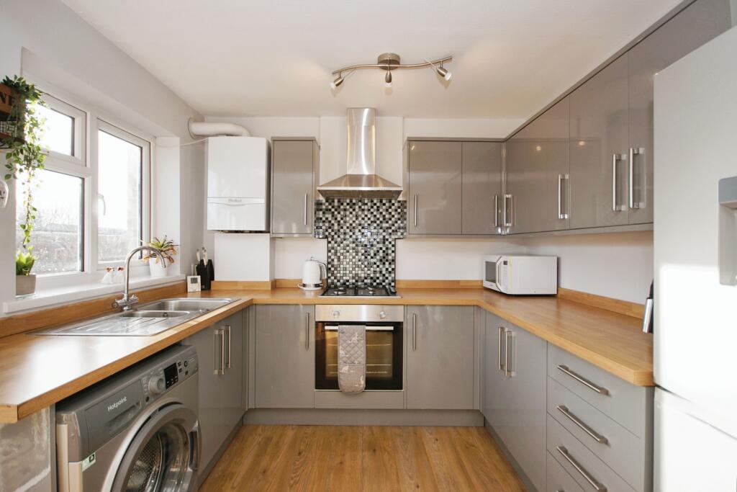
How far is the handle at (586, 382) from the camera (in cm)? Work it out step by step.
Edges: (557, 365), (609, 395)
Real span ≈ 21.4 cm
Span in pixels = √((609 - 557)² + (395 - 365)²) = 60 px
Focal length ≈ 310 px
Depth = focal length × real span / span in pixels = 310 × 21.4 / 60 = 110.6 cm
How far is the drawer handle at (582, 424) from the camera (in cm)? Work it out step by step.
Edges: (557, 406), (608, 445)
Real span ≈ 22.5 cm
Span in pixels = √((608 - 557)² + (445 - 406)²) = 64 px
Depth = focal length × real span / span in pixels = 310 × 22.5 / 64 = 109.0 cm
